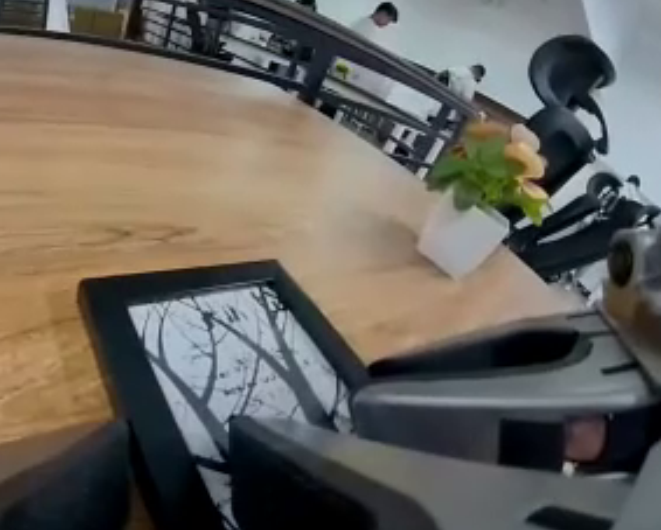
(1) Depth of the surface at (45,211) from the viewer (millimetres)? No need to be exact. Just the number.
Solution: 145
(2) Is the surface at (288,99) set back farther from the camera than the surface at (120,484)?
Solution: yep
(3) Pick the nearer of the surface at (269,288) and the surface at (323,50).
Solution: surface at (269,288)
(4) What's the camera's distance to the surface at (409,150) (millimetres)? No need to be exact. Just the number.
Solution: 2452
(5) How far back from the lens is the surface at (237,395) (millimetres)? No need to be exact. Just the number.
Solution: 127
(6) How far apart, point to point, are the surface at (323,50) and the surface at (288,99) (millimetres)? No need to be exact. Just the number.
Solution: 449
